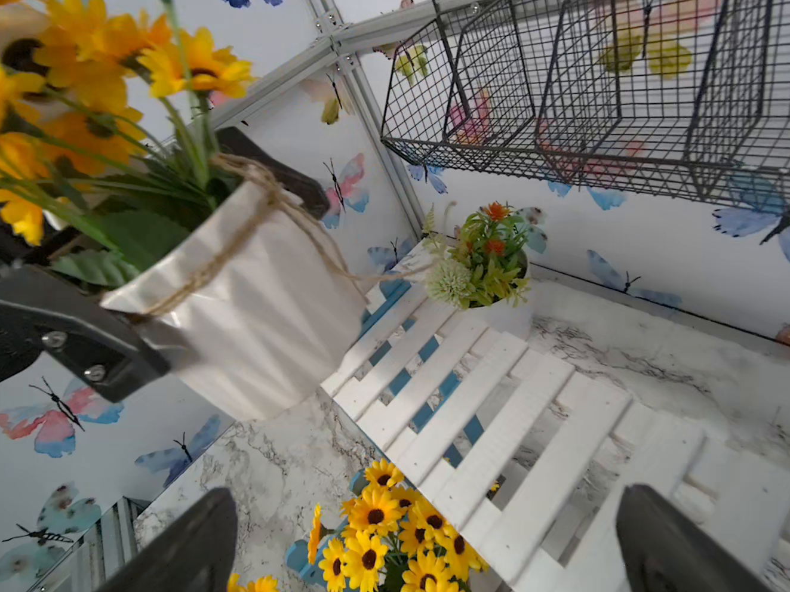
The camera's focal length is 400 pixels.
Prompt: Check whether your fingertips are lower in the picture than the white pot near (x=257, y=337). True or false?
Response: True.

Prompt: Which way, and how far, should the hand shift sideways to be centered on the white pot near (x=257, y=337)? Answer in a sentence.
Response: Lining my fingers up with the white pot near (x=257, y=337) takes a sideways move of 64 mm to the left.

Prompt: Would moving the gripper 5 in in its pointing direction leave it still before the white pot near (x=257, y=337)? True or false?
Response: False

